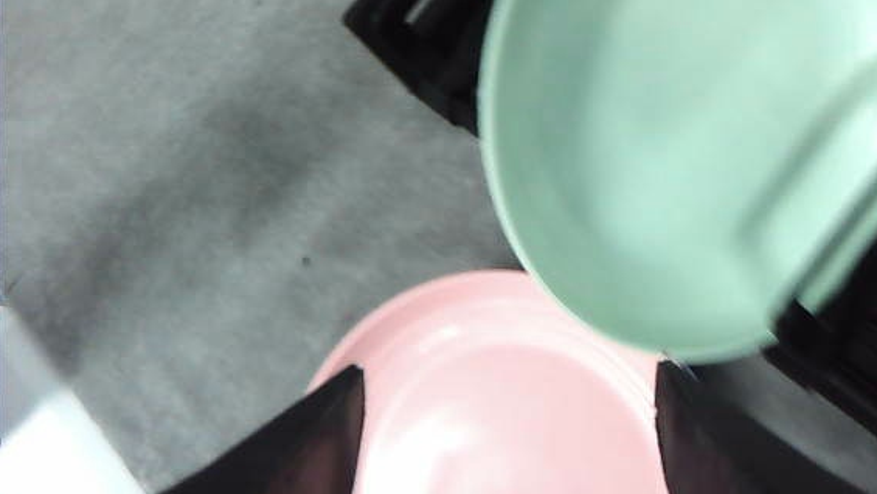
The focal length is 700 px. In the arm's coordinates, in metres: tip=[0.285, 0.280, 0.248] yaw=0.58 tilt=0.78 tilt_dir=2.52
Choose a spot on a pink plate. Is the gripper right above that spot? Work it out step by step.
Pink plate: at (509, 476)
Spot straight below the gripper: (663, 441)
Gap right in the picture ≈ -0.071 m
Gap up in the picture ≈ -0.015 m
Picture right, in the arm's axes = (cos(yaw), sin(yaw)) = (cos(0.58), sin(0.58)) = (0.836, 0.548)
Picture up, in the arm's axes = (-sin(yaw), cos(yaw)) = (-0.548, 0.836)
Move = gap right × picture right + gap up × picture up = -0.071 × (0.836, 0.548) + (-0.015) × (-0.548, 0.836) = (-0.051, -0.051) m
New position = tip + move = (0.285, 0.280) + (-0.051, -0.051) = (0.234, 0.229) m
Length of the move = √((-0.051)² + (-0.051)²) = 0.072 m
Lined up (within 0.02 m)? 0.072 ≥ 0.02, so no
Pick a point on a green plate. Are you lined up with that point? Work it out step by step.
Green plate: at (713, 66)
Spot straight below the gripper: (663, 441)
Gap right in the picture ≈ 0.037 m
Gap up in the picture ≈ 0.148 m
Picture right, in the arm's axes = (cos(yaw), sin(yaw)) = (cos(0.58), sin(0.58)) = (0.836, 0.548)
Picture up, in the arm's axes = (-sin(yaw), cos(yaw)) = (-0.548, 0.836)
Move = gap right × picture right + gap up × picture up = 0.037 × (0.836, 0.548) + 0.148 × (-0.548, 0.836) = (-0.050, 0.144) m
New position = tip + move = (0.285, 0.280) + (-0.050, 0.144) = (0.235, 0.424) m
Length of the move = √((-0.050)² + 0.144²) = 0.152 m
Lined up (within 0.02 m)? 0.152 ≥ 0.02, so no
